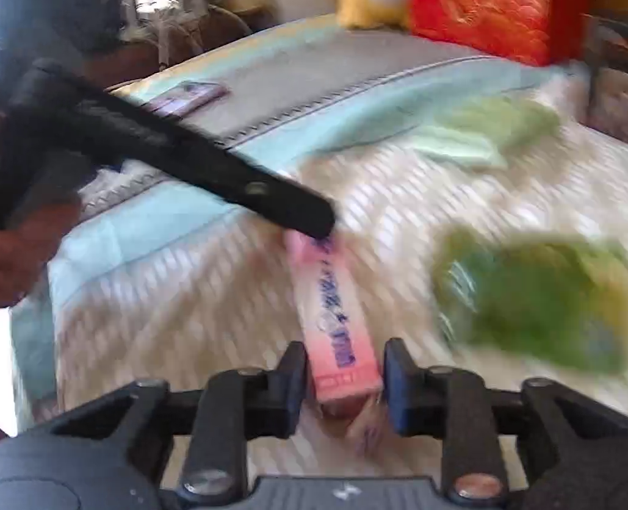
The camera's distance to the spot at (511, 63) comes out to 39.8 centimetres.
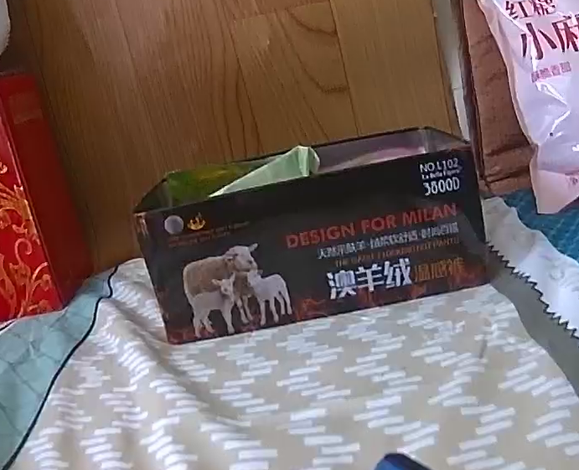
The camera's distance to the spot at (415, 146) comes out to 46.2 centimetres.
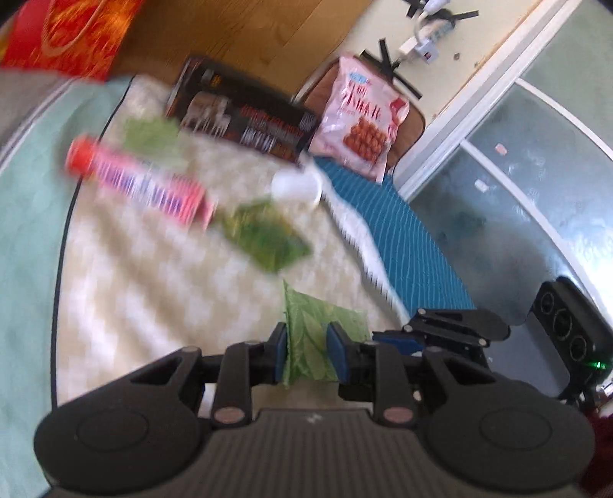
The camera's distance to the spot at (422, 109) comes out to 67.7 centimetres.
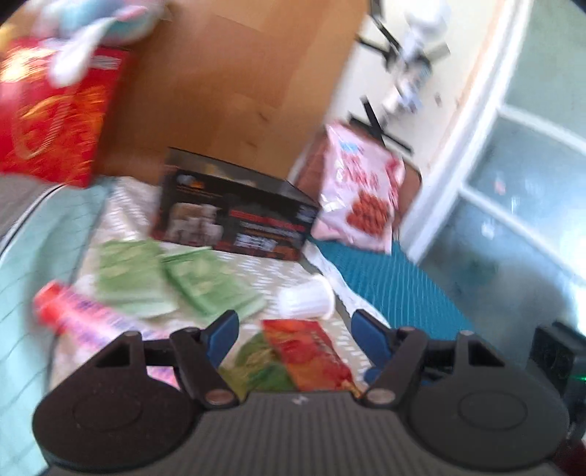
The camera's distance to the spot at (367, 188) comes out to 50.6 centimetres.
